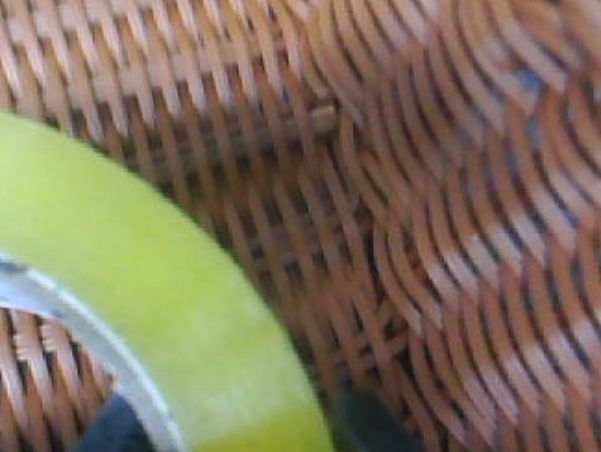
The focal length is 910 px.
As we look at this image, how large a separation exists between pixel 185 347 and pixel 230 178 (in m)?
0.077

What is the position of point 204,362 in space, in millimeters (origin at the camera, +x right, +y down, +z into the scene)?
(-10, 14, 96)

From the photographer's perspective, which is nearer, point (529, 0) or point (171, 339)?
point (171, 339)

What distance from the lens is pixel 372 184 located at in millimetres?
167

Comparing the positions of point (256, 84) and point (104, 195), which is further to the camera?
point (256, 84)

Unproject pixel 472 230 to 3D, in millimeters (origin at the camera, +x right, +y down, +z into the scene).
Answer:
(27, 1, 147)

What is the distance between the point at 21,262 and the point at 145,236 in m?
0.013

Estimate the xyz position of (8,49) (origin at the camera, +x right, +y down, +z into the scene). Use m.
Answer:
(-0.057, -0.035, 0.177)

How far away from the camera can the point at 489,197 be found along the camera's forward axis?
14.4cm

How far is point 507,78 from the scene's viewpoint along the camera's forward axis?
13.8 cm

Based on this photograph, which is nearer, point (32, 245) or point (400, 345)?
point (32, 245)

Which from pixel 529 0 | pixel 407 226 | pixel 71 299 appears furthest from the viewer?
pixel 407 226

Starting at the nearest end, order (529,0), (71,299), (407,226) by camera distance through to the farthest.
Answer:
(71,299)
(529,0)
(407,226)

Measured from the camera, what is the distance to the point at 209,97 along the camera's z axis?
6.87 inches

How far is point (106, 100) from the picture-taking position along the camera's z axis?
0.175 meters

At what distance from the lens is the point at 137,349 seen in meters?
0.094

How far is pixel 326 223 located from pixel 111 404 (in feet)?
0.229

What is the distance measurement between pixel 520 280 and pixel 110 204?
0.069 metres

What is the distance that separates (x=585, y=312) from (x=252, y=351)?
0.057 m

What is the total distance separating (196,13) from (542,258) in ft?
0.276

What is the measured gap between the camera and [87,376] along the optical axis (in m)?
0.162

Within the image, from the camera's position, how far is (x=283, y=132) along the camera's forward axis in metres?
0.171

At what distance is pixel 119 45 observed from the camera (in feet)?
0.584
